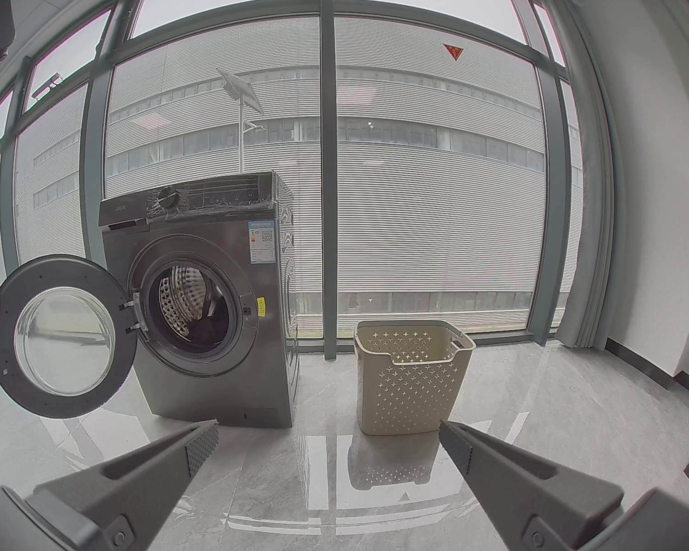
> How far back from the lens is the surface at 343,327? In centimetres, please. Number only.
133.3
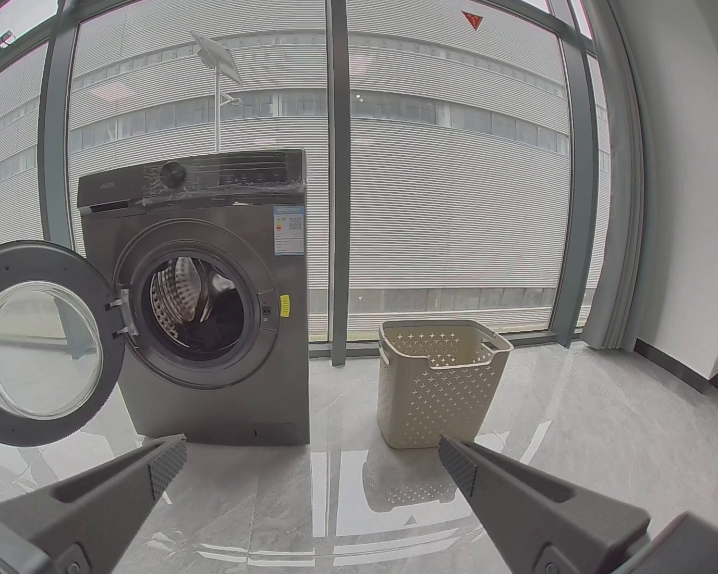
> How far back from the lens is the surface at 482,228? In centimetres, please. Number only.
137.3
